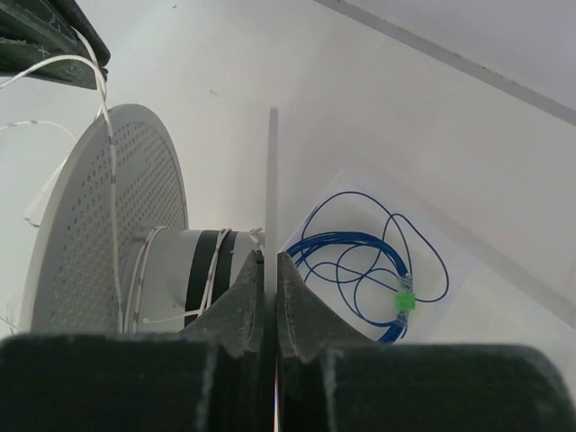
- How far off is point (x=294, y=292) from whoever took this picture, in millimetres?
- 102 mm.
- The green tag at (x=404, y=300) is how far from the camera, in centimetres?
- 36.9 cm.
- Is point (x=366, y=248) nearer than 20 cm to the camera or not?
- No.
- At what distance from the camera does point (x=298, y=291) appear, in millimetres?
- 103 mm.
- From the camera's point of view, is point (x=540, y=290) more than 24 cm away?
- Yes.
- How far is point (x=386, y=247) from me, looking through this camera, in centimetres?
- 38.6 cm.
